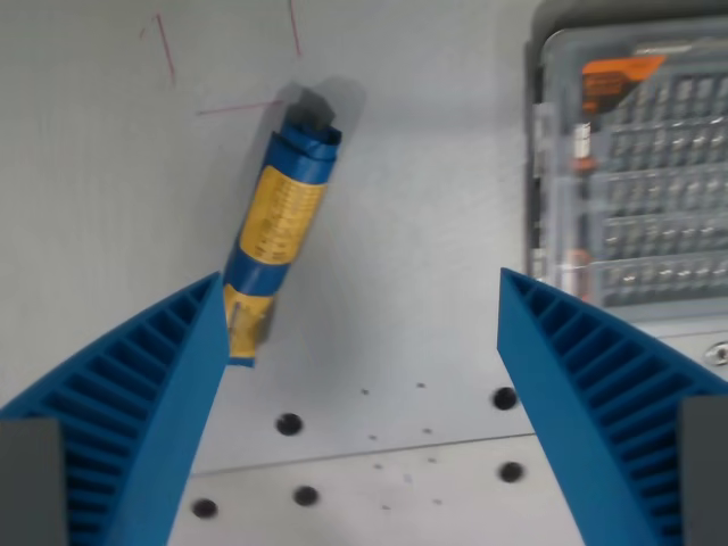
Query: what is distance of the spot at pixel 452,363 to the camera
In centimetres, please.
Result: 43.2 cm.
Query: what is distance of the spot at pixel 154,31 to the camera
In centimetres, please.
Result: 34.1 cm.
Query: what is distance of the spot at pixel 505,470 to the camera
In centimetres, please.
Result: 47.2 cm.
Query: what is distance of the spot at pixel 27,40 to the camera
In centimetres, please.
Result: 34.1 cm.
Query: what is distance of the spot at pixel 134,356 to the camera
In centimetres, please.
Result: 11.9 cm.
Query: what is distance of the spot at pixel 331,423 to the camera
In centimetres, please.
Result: 45.2 cm.
